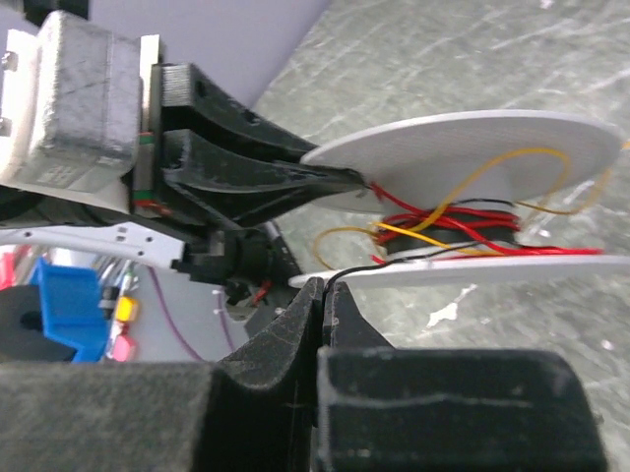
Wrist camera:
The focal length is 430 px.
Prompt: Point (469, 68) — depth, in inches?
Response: 19.4 inches

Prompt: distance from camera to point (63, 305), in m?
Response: 0.876 meters

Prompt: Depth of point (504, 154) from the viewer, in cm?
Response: 22.0 centimeters

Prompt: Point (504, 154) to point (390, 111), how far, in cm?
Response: 36.0 centimeters

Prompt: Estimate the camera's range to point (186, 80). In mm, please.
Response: 180 millimeters

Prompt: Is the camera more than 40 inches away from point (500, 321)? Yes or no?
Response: No

